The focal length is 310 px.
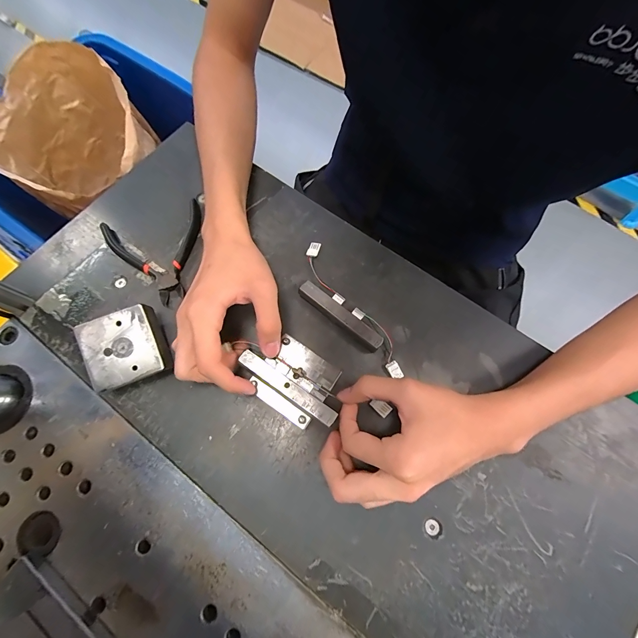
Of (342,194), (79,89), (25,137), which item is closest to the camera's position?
(342,194)

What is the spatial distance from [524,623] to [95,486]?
14.54 inches

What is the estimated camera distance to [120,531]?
0.261 meters

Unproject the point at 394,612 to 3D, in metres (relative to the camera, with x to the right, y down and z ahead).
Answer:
(0.059, 0.231, 0.244)

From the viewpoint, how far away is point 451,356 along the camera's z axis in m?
0.309

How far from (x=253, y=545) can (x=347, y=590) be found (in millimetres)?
82

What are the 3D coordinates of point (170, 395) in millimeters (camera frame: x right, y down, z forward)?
(-141, 72, 293)

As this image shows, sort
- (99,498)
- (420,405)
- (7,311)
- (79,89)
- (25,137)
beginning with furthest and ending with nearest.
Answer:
1. (79,89)
2. (25,137)
3. (7,311)
4. (99,498)
5. (420,405)

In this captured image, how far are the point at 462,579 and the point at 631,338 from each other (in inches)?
9.78

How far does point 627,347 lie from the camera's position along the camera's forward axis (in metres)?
0.260

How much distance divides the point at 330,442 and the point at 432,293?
18.5 centimetres

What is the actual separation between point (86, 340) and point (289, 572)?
261 mm

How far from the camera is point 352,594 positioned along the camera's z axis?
0.246m

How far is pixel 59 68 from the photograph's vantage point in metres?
0.712

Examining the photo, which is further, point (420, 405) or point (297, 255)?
point (297, 255)

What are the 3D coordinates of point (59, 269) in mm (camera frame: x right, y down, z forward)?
(-282, -54, 336)

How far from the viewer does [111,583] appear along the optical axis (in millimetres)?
250

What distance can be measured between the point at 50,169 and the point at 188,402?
2.754 ft

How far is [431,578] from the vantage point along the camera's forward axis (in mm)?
250

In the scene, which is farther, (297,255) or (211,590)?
(297,255)

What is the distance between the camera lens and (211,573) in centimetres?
25.1

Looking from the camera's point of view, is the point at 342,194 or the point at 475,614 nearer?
the point at 475,614

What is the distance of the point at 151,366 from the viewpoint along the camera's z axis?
0.907ft
